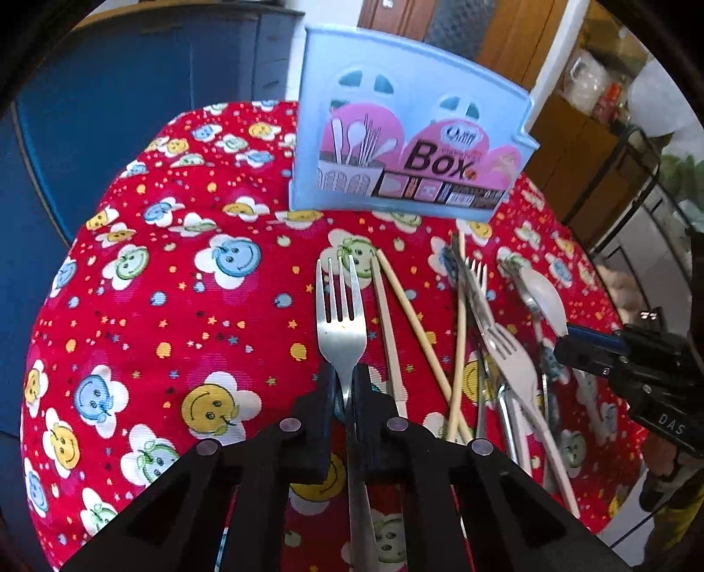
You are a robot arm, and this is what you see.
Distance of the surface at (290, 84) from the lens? About 102.3cm.
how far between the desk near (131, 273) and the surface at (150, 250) About 2.0cm.
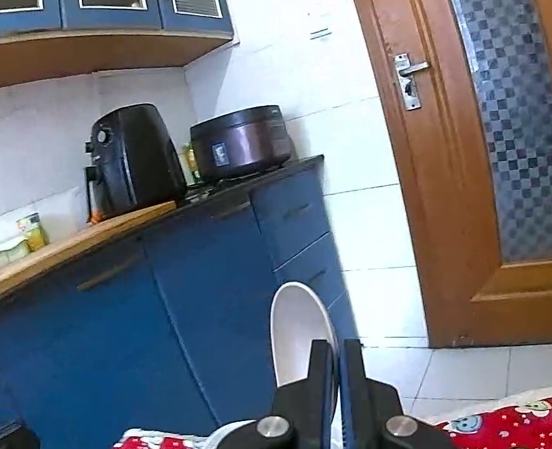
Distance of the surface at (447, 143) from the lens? About 109.4cm.
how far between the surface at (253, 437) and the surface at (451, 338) About 141.3cm.
